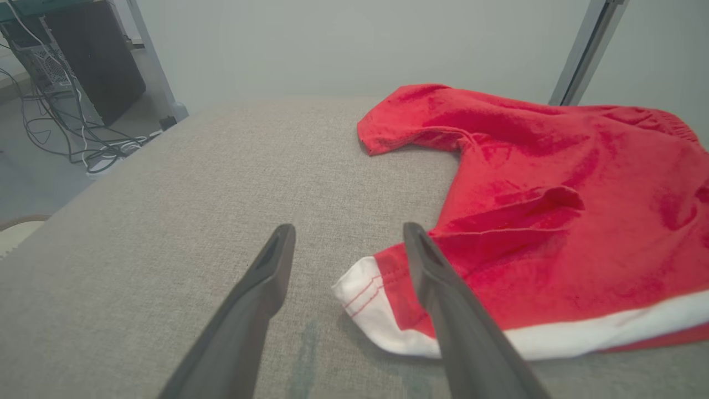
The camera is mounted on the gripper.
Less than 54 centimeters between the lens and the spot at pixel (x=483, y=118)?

yes

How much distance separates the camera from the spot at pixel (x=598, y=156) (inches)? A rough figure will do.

8 inches

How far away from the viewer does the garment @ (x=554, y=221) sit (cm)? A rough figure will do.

16 centimeters

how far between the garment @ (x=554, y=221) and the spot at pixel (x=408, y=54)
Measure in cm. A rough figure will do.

56 centimeters

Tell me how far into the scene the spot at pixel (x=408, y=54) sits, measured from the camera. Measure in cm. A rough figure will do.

59 centimeters

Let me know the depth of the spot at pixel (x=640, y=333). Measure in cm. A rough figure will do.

12 centimeters

